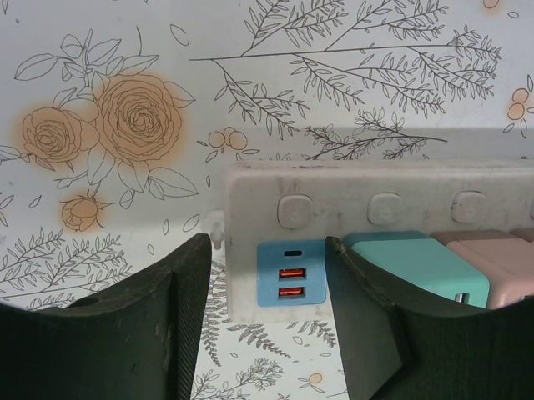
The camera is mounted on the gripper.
[request] Vector, fingertips to the socket strip, camera axes x forward, y left, z up, inches.
[reply] (-0.2, -0.2, 0.7)
